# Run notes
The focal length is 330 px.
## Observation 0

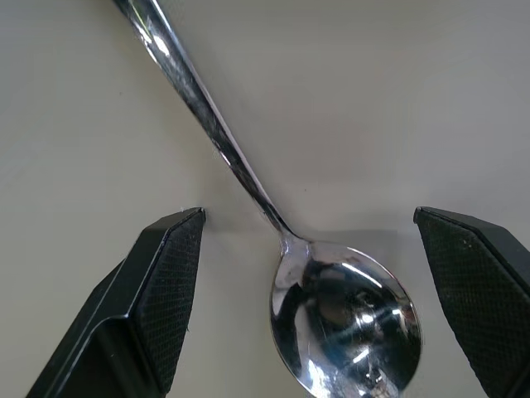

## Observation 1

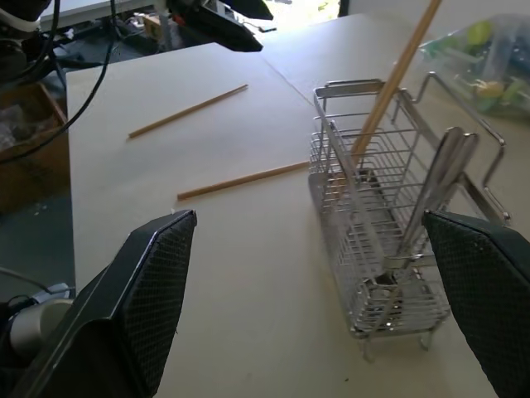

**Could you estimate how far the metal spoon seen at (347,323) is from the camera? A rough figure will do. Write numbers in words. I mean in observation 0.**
ten centimetres

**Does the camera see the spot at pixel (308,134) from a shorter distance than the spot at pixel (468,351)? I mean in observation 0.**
no

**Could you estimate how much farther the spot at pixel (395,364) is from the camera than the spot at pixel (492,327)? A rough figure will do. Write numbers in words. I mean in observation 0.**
three centimetres

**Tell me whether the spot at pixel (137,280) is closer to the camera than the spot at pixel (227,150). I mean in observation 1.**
yes

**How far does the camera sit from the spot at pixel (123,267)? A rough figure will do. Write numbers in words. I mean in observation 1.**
seven centimetres

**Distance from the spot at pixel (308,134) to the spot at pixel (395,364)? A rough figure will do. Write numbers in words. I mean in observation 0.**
seven centimetres

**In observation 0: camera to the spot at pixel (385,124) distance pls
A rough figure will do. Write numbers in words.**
eleven centimetres

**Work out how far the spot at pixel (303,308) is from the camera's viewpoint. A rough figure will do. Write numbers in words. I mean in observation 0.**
ten centimetres

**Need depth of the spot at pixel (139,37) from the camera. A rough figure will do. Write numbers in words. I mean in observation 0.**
nine centimetres

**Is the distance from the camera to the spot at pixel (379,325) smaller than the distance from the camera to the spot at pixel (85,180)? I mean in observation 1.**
yes

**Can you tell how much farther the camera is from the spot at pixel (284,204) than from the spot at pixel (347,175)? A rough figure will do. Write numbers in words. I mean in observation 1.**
eighteen centimetres

